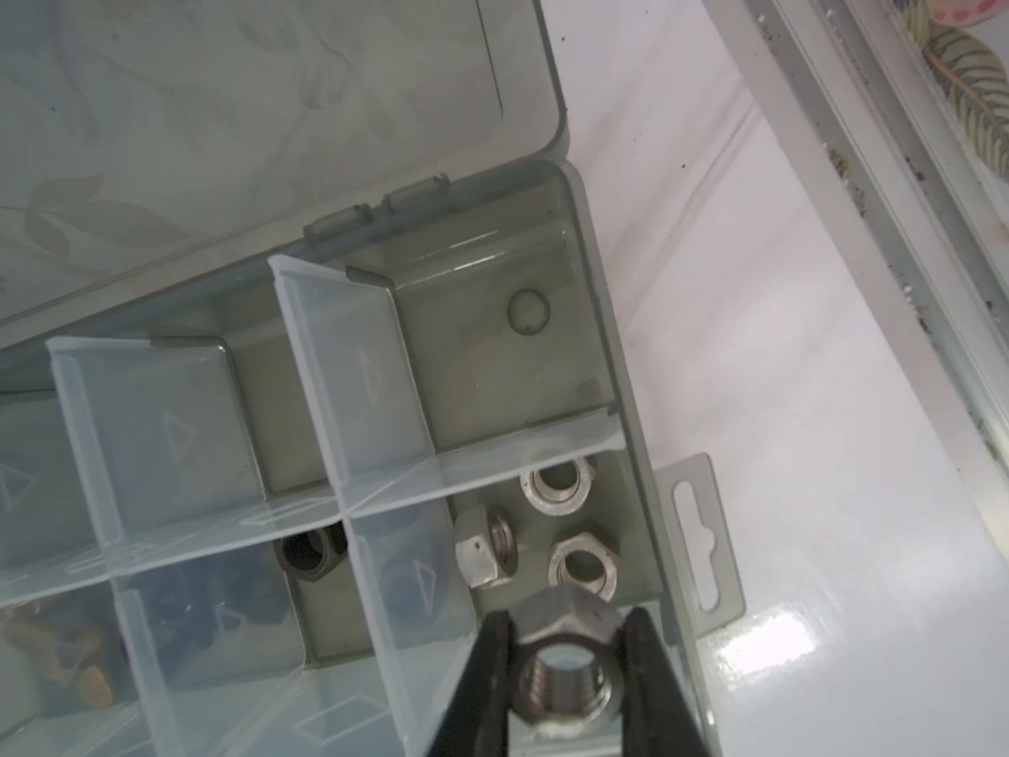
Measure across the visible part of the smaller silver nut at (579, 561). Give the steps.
Actual span ≈ 2.4 cm
Edge pixels: (551, 554), (617, 571)
Span in the image = √((617 − 551)² + (571 − 554)²) = 68 px
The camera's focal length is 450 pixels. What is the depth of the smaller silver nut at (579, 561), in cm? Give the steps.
Depth = focal length × actual span / span in the image = 450 × 2.4 / 68 = 15.9 cm
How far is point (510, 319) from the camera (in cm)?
16.1
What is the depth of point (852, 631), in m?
0.154
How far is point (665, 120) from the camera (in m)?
0.152
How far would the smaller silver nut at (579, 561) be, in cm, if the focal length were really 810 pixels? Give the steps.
Depth = focal length × actual span / span in the image = 810 × 2.4 / 68 = 28.6 cm
